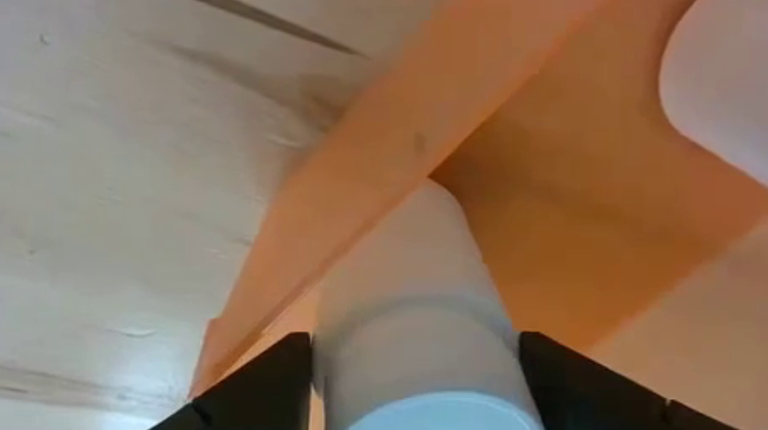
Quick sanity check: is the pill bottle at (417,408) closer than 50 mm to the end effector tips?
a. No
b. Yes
b
